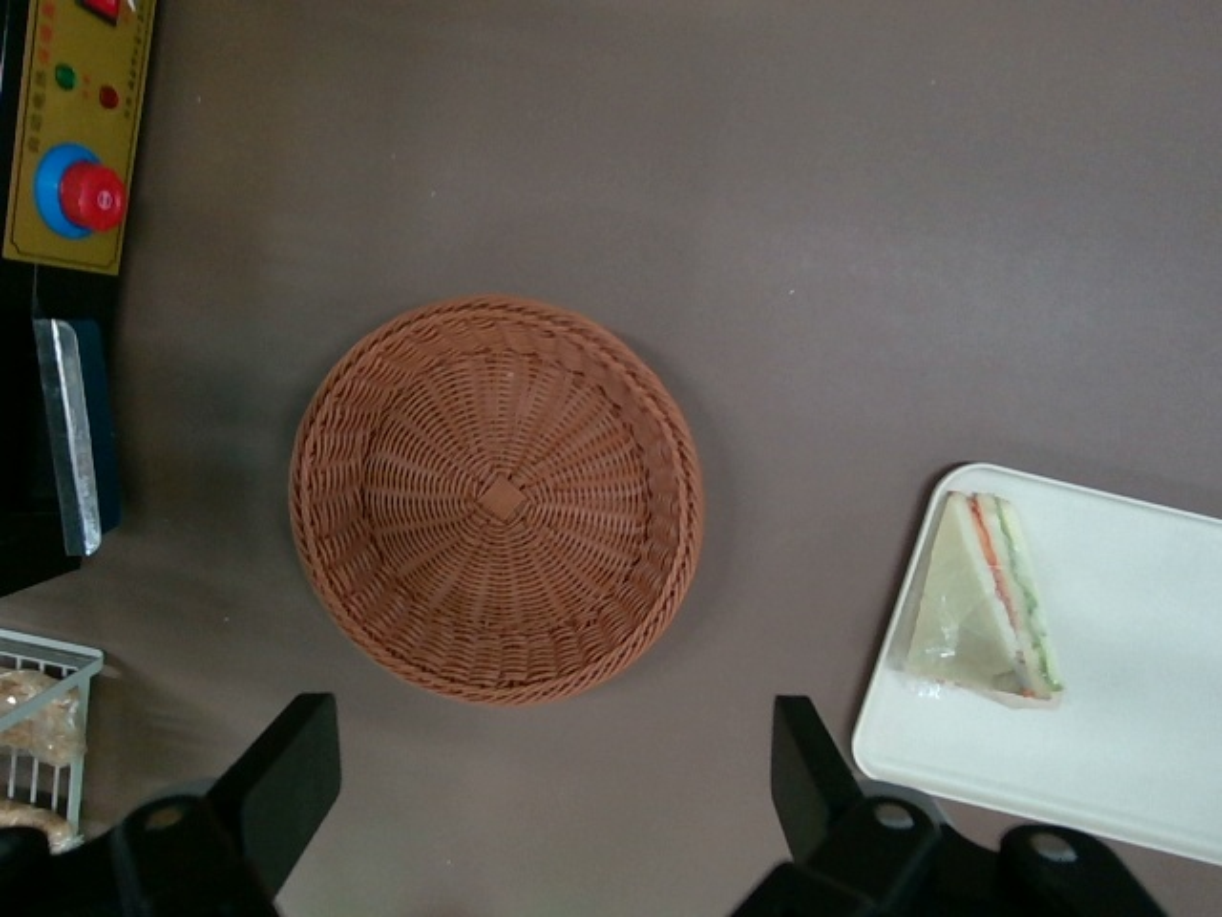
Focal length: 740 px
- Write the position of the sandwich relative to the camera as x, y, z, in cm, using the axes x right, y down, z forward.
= 27.5, 12.4, 56.0
